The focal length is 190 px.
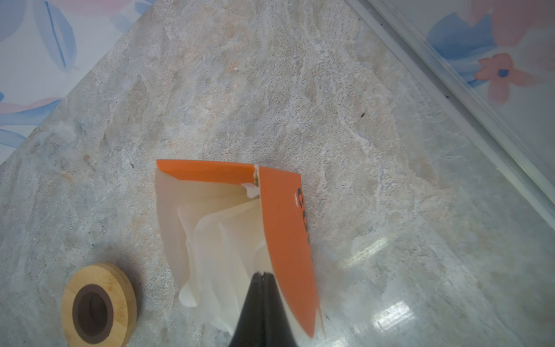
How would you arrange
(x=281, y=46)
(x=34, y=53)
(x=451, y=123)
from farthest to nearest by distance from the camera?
1. (x=34, y=53)
2. (x=281, y=46)
3. (x=451, y=123)

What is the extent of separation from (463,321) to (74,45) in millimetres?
513

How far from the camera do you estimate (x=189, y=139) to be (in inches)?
9.42

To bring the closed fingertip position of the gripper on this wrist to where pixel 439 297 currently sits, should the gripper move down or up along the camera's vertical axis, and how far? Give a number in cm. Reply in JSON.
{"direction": "down", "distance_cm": 5.1}

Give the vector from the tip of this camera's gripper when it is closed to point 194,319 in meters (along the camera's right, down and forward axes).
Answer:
(-0.077, 0.106, 0.128)

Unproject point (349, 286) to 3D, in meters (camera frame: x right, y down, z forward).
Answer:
(0.083, 0.102, 0.187)

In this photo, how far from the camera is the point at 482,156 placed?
0.554 feet

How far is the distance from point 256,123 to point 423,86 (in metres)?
0.166

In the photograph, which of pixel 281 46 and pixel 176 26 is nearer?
pixel 281 46

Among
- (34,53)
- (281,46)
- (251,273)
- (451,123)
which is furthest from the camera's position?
(34,53)

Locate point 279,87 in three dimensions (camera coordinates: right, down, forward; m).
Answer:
(0.019, -0.089, 0.216)

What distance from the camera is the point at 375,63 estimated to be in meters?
0.194

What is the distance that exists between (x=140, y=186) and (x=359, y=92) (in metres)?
0.277

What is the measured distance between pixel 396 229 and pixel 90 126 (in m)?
0.400

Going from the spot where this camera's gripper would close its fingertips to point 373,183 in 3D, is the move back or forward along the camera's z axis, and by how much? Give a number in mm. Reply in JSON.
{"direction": "forward", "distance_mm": 93}

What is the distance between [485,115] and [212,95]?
30.4 cm

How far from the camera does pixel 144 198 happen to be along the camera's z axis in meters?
0.249

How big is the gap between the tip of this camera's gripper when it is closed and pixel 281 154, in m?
0.137

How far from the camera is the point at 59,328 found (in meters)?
0.269

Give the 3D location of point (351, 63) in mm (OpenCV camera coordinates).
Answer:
(91, -106, 200)

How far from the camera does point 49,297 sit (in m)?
0.277

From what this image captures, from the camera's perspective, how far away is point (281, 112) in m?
0.214

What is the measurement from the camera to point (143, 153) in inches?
10.01

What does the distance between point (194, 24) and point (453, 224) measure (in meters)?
0.346

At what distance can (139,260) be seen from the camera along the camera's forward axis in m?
0.245

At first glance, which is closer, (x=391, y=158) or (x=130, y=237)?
(x=391, y=158)

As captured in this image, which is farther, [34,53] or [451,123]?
[34,53]
